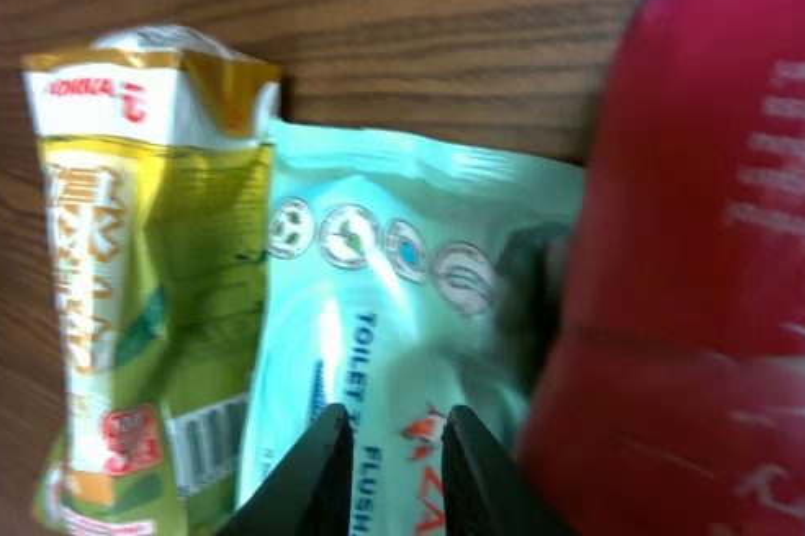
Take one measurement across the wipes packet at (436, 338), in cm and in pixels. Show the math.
Real span ≈ 6.1 cm
Edge pixels: (265, 322), (533, 348)
Apparent span = sqrt((533 - 265)^2 + (348 - 322)^2) = 269 px
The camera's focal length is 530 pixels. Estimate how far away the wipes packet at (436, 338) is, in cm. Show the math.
Depth = focal length * real span / apparent span = 530 * 6.1 / 269 = 12.0 cm
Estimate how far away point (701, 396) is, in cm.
6.1
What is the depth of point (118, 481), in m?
0.118
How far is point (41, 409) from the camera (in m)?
0.211
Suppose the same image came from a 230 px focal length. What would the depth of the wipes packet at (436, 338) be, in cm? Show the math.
Depth = focal length * real span / apparent span = 230 * 6.1 / 269 = 5.2 cm
